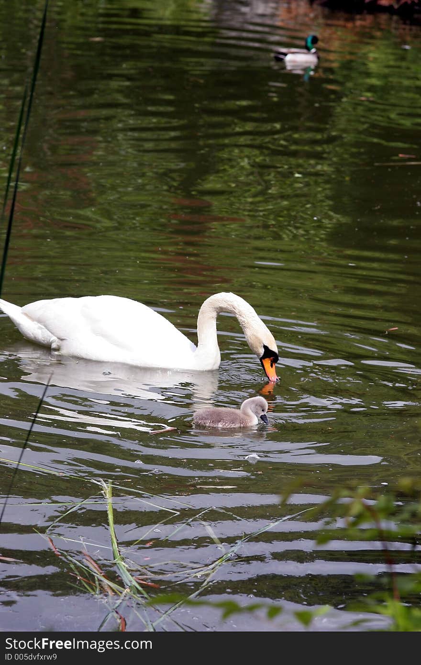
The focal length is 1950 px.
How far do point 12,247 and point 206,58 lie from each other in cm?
2576

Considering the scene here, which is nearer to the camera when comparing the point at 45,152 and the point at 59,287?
the point at 59,287

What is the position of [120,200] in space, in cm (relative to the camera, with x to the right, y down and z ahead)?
(-108, -158, 2334)

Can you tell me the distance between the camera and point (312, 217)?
23297mm

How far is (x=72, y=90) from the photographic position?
35.5 m

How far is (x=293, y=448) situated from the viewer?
12.0 m

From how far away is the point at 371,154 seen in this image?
29906mm

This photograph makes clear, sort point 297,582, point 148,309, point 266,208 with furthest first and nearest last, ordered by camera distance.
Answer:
point 266,208 → point 148,309 → point 297,582

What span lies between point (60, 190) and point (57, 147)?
13.0ft

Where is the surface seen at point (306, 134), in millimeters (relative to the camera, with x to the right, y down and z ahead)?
(1568, -3241, 31953)

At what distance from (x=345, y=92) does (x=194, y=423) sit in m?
27.7

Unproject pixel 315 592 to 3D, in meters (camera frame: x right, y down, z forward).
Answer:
(0.46, 1.16, 8.70)

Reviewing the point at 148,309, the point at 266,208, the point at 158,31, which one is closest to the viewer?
the point at 148,309

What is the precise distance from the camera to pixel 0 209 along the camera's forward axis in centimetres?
2631

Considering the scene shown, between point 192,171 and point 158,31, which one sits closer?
point 192,171

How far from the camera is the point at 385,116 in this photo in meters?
35.4

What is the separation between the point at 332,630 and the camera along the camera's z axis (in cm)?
819

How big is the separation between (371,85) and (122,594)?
33.6 meters

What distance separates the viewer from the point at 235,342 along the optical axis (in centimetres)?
1648

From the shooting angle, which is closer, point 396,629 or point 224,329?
point 396,629

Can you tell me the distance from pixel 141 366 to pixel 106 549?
5.71 metres

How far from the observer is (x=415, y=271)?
19719 millimetres

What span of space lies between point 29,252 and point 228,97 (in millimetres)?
17963
